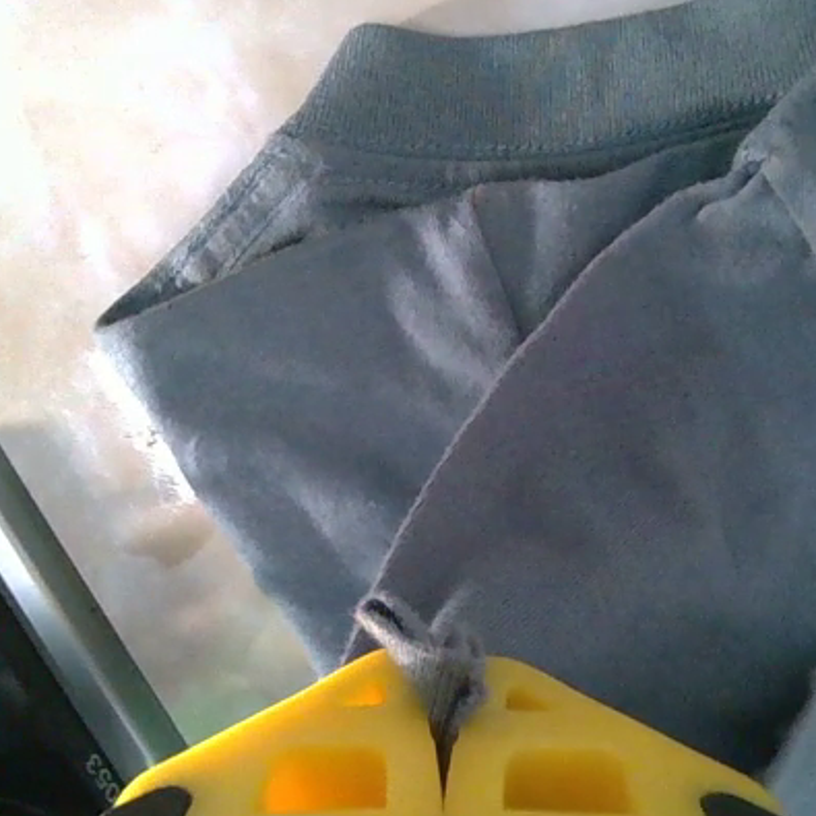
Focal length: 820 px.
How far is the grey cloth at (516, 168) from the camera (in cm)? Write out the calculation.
Actual size: about 6.5 cm
Edge pixels: (358, 31), (603, 244)
Size in pixels = sqrt((603 - 358)^2 + (244 - 31)^2) = 325 px
Distance = focal length * actual size / size in pixels = 820 * 6.5 / 325 = 16.4 cm
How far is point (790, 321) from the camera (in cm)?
15.9
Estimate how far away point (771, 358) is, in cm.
16.0
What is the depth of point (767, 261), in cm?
15.7
